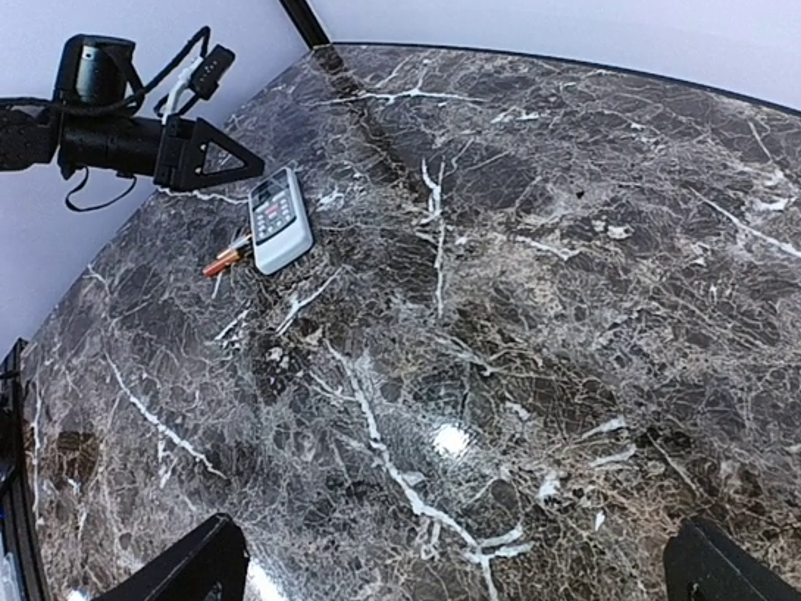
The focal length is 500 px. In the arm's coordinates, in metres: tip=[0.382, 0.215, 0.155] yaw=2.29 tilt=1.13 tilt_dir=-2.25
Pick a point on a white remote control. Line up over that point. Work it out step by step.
White remote control: at (282, 237)
Where the gripper would land: (565, 591)
Gap right in the image ≈ -0.205 m
Gap up in the image ≈ 0.275 m
Image right, in the arm's axes = (cos(yaw), sin(yaw)) = (cos(2.29), sin(2.29)) = (-0.659, 0.752)
Image up, in the arm's axes = (-sin(yaw), cos(yaw)) = (-0.752, -0.659)
Move = gap right × image right + gap up × image up = -0.205 × (-0.659, 0.752) + 0.275 × (-0.752, -0.659) = (-0.072, -0.335) m
Goal = tip + move = (0.382, 0.215) + (-0.072, -0.335) = (0.310, -0.120) m
Distance to move = √((-0.072)² + (-0.335)²) = 0.343 m
Lined up already (within 0.02 m)? 0.343 ≥ 0.02, so no
